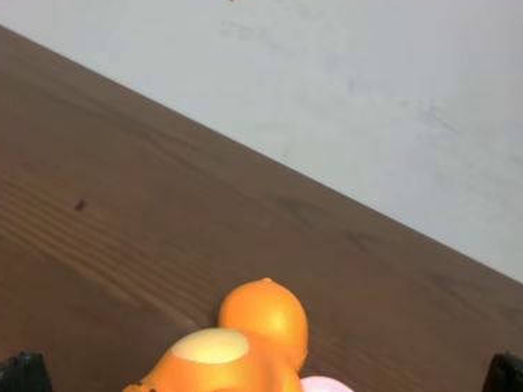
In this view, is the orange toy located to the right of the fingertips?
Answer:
No.
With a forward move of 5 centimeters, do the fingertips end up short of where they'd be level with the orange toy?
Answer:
Yes.
